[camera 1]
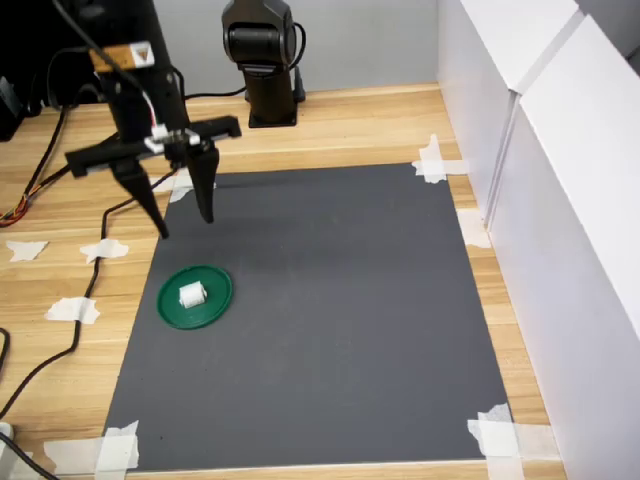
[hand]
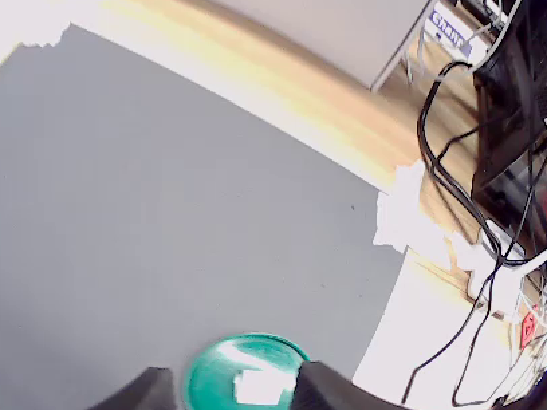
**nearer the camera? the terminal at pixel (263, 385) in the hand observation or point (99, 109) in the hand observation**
the terminal at pixel (263, 385) in the hand observation

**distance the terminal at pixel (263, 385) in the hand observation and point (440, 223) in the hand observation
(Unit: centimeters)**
around 20.1 cm

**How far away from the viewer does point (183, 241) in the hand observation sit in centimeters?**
around 24.2 cm

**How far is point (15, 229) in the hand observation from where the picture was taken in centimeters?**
around 20.9 cm

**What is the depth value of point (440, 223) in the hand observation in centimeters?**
around 30.0 cm

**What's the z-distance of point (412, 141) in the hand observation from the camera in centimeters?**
around 32.4 cm

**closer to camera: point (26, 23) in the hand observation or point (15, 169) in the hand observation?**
point (15, 169) in the hand observation

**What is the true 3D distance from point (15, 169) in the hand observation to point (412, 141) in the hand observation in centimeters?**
around 33.8 cm

